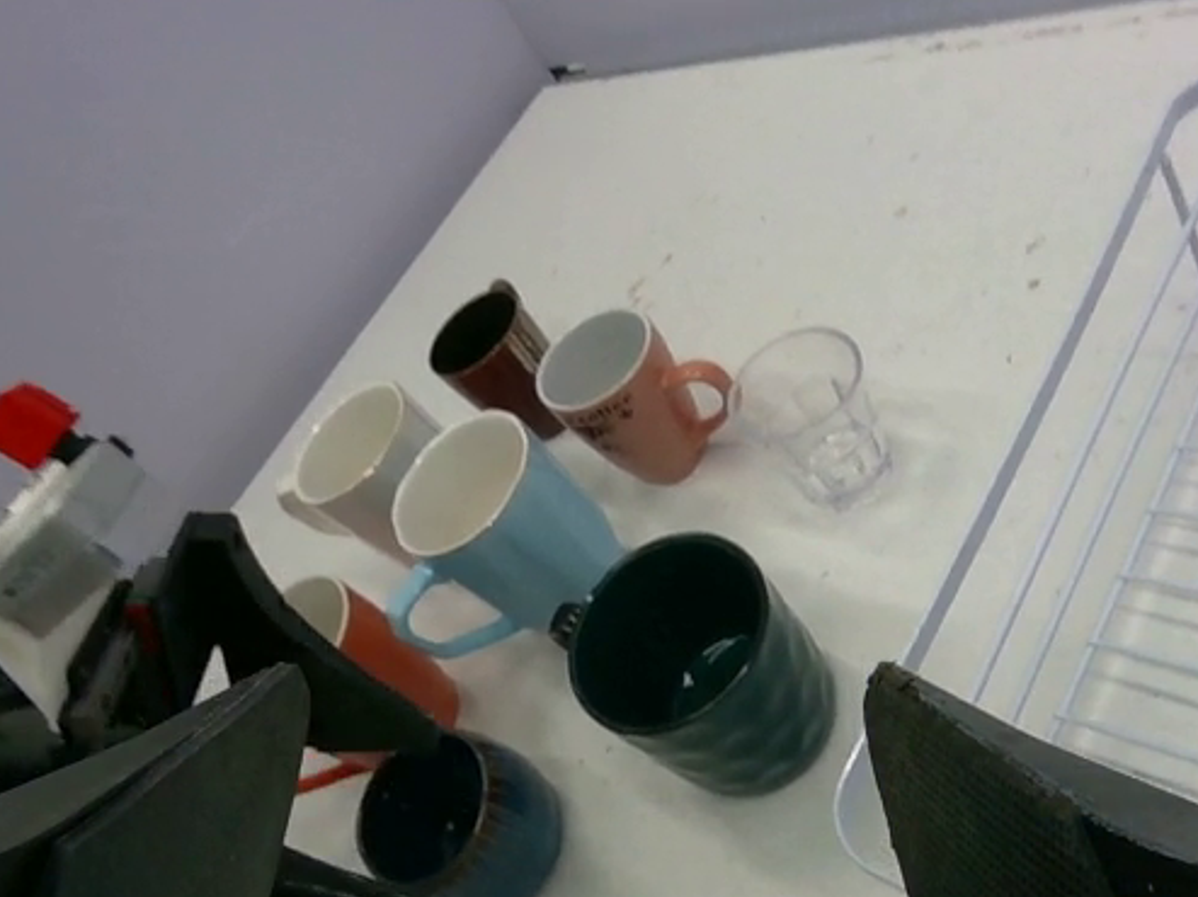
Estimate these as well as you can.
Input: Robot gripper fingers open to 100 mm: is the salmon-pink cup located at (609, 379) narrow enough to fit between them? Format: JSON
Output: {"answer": true}
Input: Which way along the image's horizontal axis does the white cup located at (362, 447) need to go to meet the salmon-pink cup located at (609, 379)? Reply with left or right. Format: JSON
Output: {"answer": "right"}
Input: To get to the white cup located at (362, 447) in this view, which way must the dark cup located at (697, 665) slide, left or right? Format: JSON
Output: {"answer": "left"}
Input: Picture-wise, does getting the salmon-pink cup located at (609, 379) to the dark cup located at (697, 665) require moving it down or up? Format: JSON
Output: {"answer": "down"}
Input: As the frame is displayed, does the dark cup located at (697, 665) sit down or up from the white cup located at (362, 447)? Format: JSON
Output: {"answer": "down"}
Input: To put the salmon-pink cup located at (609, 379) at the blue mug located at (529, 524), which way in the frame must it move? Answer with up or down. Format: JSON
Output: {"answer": "down"}
